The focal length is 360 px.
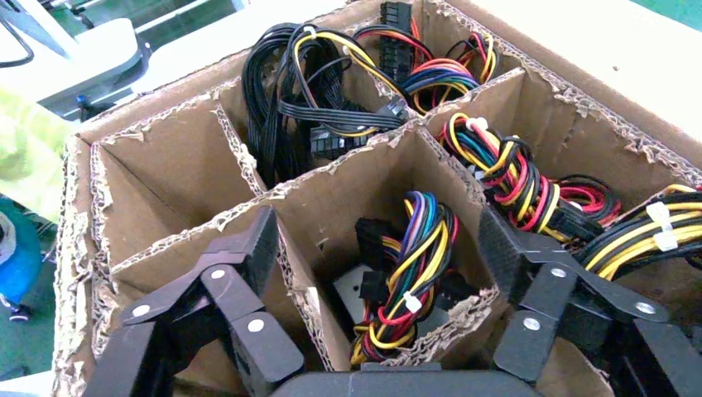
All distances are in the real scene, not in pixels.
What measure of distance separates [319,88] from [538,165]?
0.139 m

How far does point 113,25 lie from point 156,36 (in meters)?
0.381

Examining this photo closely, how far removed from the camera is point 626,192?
0.552 feet

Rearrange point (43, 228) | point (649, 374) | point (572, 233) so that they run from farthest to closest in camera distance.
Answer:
point (43, 228) → point (572, 233) → point (649, 374)

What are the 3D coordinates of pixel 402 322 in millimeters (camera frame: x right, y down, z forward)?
(19, 46, 137)

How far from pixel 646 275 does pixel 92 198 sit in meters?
0.284

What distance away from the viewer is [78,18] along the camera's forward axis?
76.80 inches

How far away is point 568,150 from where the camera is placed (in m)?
0.189

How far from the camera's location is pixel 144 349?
3.11 inches

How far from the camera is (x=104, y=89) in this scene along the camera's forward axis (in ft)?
4.699

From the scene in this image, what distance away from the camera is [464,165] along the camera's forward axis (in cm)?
17.4

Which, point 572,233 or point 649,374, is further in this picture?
point 572,233

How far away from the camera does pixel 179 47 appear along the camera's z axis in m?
0.768

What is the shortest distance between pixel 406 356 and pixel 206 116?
0.616 ft

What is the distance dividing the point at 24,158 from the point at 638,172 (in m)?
1.332

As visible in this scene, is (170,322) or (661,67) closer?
(170,322)

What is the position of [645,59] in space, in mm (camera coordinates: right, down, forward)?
(149, -72, 182)

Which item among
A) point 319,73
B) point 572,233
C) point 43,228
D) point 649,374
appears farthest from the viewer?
point 43,228

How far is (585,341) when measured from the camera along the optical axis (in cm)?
9.8

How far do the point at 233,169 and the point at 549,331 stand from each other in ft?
0.771

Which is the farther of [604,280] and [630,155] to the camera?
[630,155]

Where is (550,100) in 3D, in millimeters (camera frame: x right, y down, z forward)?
(103, -53, 186)

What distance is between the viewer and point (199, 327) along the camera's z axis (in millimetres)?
100
